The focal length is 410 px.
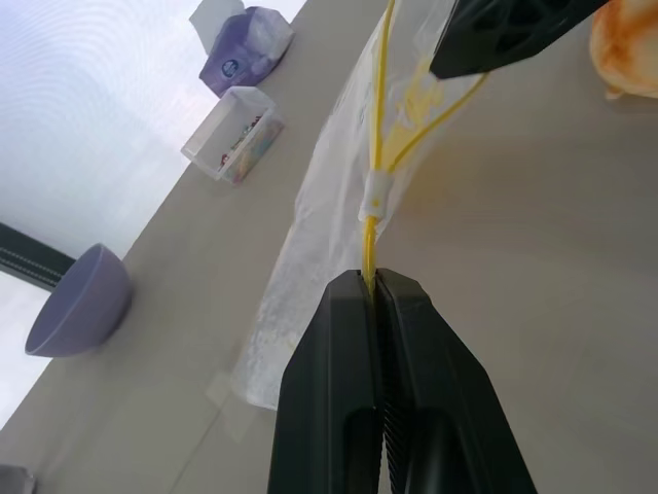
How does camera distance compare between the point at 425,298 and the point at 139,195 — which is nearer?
the point at 425,298

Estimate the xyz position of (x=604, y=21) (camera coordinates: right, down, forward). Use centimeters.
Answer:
(12.5, -10.4, 18.3)

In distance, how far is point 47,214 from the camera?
28.38 inches

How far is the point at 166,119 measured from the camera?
0.772m

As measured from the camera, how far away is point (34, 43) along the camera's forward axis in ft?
2.113

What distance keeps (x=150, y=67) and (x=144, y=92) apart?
4.5cm

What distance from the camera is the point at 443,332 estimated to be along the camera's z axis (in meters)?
0.071

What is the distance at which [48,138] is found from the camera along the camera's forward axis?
69.1 centimetres

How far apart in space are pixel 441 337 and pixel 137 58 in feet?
2.702

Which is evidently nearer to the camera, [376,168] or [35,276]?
[376,168]

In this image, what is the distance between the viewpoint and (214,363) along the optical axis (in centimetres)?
27.9

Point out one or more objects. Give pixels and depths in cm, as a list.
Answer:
- white slider [377, 191]: 10.4 cm

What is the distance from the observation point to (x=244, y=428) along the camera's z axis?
0.739 ft

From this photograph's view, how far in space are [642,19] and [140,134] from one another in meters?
0.771

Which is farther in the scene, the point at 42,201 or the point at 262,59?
the point at 42,201

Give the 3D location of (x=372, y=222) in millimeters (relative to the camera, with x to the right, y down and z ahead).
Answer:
(11, -7, 103)

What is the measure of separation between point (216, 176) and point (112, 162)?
43.3 centimetres

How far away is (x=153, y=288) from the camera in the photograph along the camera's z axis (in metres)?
0.446
